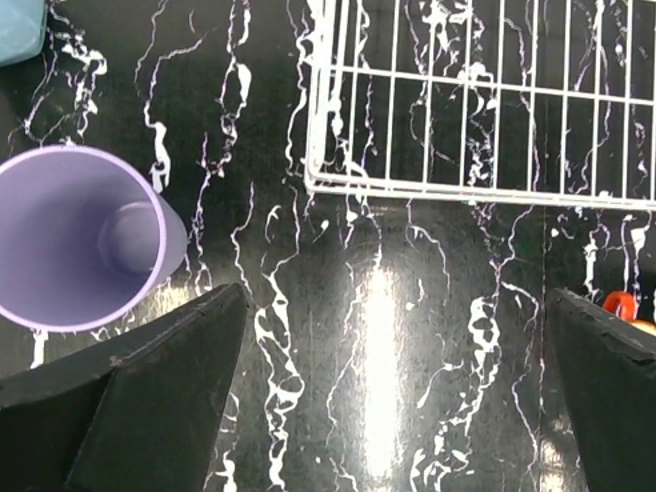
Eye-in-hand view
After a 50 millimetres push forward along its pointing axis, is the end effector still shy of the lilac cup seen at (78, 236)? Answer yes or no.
yes

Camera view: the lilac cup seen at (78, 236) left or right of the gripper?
left

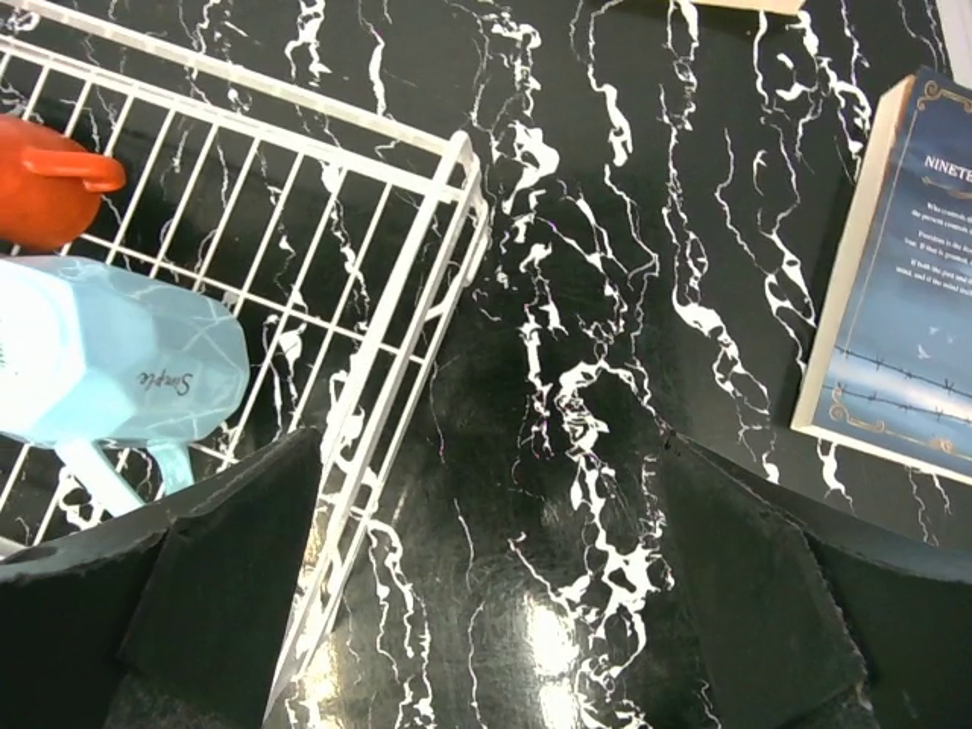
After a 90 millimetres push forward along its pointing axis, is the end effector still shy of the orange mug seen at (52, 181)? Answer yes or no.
yes

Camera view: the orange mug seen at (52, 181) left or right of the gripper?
left

